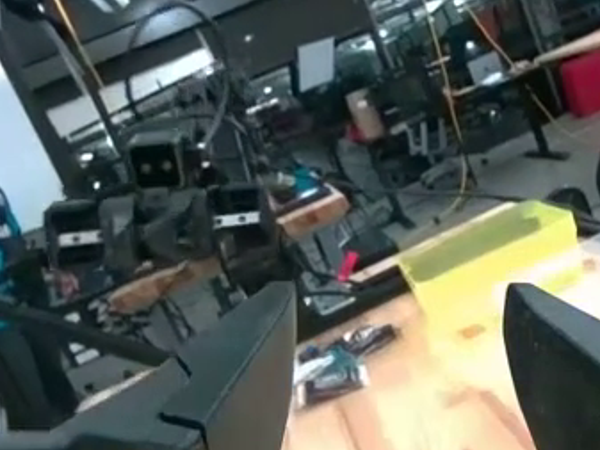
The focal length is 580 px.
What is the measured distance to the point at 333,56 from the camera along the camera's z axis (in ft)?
14.22

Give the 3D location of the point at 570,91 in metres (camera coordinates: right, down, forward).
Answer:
(2.214, -1.095, 4.525)

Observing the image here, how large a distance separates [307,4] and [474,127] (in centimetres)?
161.0

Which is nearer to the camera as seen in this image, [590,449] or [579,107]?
[590,449]

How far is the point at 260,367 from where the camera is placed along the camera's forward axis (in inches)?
3.08

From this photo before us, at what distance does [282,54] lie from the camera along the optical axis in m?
4.39

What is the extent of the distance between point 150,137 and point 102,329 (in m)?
0.34

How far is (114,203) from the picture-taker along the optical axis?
0.50 m

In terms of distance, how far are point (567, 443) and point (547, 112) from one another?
16.604ft

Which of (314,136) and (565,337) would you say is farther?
(314,136)

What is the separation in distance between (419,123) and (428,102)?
16.0 cm

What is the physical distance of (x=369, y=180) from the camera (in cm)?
439.4

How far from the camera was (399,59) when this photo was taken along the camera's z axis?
4.21 m

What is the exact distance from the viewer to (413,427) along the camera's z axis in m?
0.47

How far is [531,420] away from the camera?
0.09 metres

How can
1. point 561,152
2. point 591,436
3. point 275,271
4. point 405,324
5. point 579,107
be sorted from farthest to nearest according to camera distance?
point 579,107
point 561,152
point 275,271
point 405,324
point 591,436

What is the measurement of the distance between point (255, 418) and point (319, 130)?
437.3cm

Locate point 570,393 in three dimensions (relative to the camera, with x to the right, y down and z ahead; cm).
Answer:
(3.9, 2.4, 7.9)

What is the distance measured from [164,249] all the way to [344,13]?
4.22m

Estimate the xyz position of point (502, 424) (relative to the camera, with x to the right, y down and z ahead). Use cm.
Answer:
(15.2, 14.9, 42.1)

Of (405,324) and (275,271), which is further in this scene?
(275,271)

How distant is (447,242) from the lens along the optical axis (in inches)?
27.31

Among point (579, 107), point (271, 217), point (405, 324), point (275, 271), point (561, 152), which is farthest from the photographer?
point (579, 107)
